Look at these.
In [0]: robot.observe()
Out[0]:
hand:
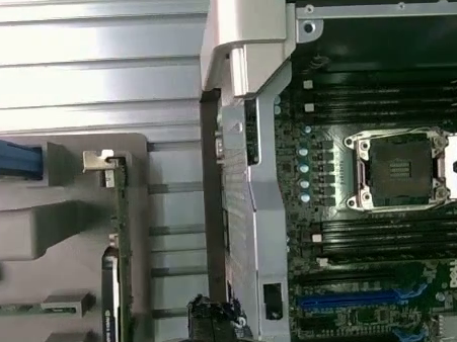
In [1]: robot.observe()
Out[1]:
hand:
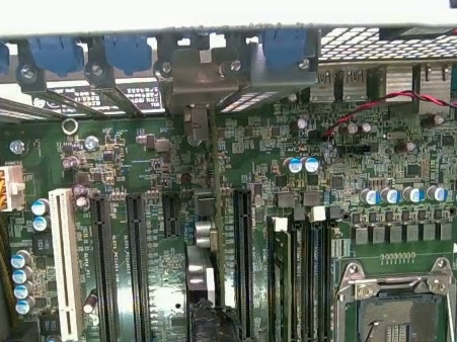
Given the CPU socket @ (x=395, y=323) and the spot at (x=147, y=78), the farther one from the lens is the CPU socket @ (x=395, y=323).
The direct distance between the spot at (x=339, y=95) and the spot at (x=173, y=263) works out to 13.2 cm.
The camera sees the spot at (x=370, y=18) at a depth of 8.2 cm.
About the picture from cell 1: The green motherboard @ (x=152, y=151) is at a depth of 22.6 cm.
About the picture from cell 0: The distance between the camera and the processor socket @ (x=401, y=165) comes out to 37.9 cm.
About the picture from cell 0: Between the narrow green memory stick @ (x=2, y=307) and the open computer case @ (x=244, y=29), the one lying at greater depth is the narrow green memory stick.
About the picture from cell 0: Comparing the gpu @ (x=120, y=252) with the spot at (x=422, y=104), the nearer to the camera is the gpu @ (x=120, y=252).
